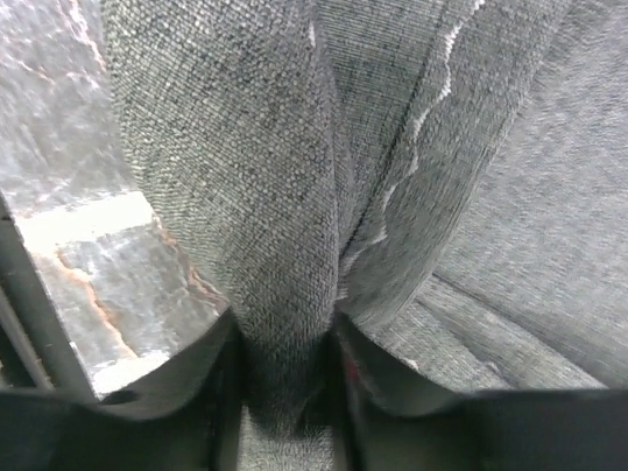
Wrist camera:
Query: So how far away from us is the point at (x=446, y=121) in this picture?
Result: ~135 mm.
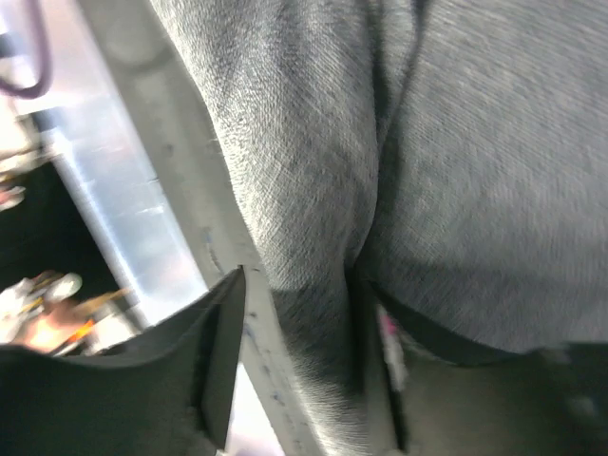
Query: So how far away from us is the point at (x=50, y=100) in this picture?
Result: ~479 mm.
